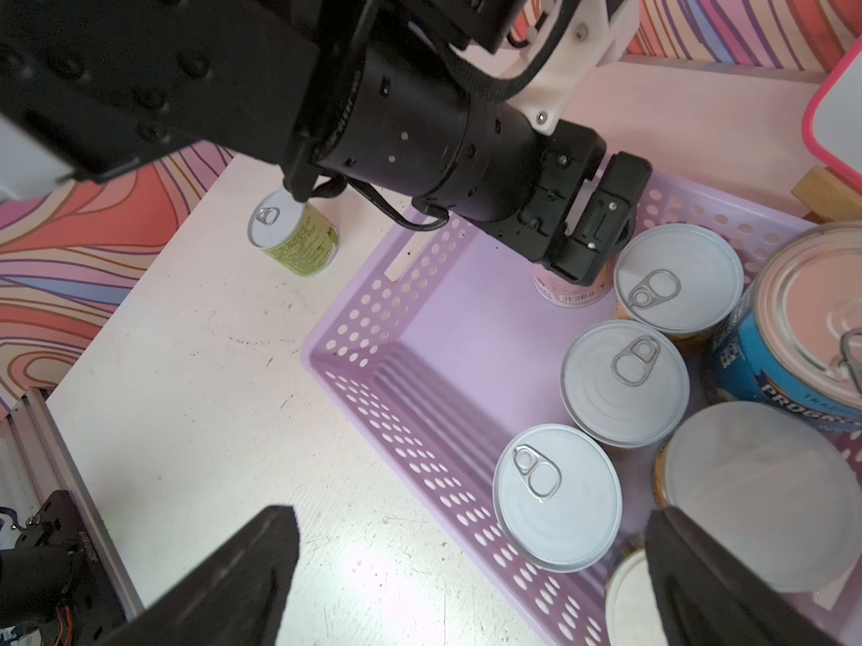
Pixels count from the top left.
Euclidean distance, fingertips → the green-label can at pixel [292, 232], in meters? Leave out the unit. 0.380
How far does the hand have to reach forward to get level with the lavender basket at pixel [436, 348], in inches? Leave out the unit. 9.4
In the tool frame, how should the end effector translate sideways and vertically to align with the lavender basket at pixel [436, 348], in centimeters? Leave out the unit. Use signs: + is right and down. (-4.2, 9.0)
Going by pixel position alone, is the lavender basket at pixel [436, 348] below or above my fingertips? above
